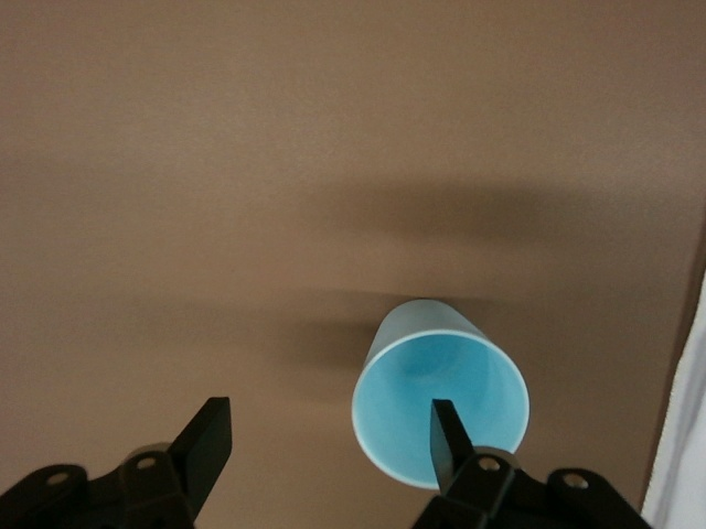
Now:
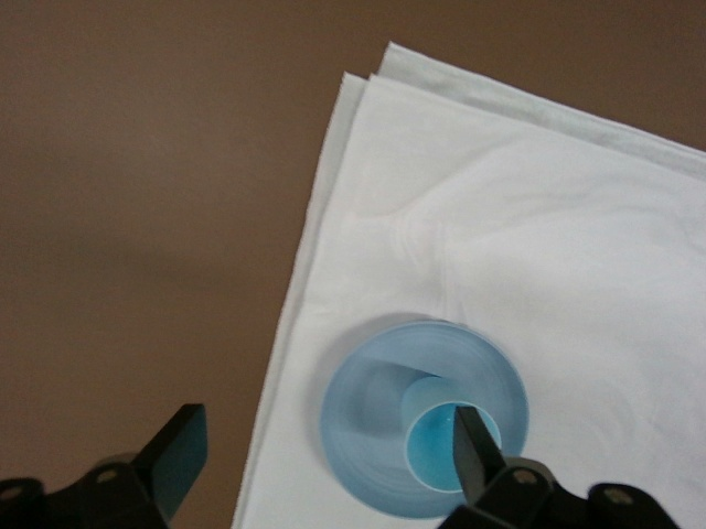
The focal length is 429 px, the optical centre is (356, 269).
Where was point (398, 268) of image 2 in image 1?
out of view
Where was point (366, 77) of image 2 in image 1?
out of view
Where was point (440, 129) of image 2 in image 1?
out of view
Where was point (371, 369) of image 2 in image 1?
out of view
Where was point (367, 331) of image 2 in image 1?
out of view
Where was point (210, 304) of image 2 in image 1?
[566, 369]
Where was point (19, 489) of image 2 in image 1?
on the gripper
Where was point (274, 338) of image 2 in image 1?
[670, 403]
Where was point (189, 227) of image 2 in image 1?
[525, 260]
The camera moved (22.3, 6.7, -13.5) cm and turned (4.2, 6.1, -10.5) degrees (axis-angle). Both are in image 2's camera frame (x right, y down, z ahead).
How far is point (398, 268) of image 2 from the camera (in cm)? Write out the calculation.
Match in image 1: out of view, so can't triangulate
Depth by eye ~ 39.6 cm
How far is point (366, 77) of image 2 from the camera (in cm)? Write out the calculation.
Match in image 1: out of view, so can't triangulate
Depth by eye ~ 37.9 cm
